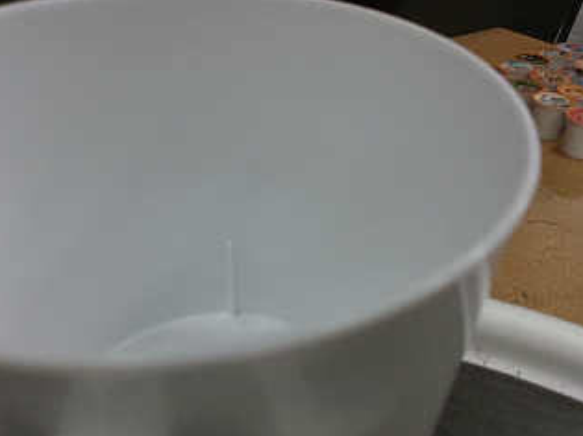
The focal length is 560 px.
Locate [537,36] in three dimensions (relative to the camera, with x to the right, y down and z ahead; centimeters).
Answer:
(49.2, -36.5, 113.5)

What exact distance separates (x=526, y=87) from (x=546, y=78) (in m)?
0.054

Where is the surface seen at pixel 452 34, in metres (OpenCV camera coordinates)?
(0.282, -0.322, 0.993)

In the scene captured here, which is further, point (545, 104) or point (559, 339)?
point (545, 104)

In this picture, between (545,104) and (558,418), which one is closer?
(558,418)

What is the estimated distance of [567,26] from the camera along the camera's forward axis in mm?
1157

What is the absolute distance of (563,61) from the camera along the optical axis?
78.7 cm

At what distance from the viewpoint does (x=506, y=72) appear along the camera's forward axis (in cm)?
73.0

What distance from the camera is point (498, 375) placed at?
14.6 centimetres

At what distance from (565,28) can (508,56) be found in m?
0.333

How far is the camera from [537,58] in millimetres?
787

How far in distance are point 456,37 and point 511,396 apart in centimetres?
95.7

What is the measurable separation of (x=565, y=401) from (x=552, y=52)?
79.5 cm

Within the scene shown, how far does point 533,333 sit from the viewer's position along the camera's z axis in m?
0.146

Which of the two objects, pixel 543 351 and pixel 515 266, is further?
pixel 515 266

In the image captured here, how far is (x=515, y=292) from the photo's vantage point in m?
0.441

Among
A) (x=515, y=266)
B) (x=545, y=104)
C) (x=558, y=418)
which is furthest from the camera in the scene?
(x=545, y=104)

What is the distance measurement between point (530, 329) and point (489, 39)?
0.959 meters

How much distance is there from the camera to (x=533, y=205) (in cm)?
54.7

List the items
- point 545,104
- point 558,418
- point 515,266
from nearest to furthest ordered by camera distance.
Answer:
point 558,418
point 515,266
point 545,104

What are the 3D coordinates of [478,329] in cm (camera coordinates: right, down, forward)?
(4.9, 2.9, 14.9)

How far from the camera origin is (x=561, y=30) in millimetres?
1152

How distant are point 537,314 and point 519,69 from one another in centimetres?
67.7
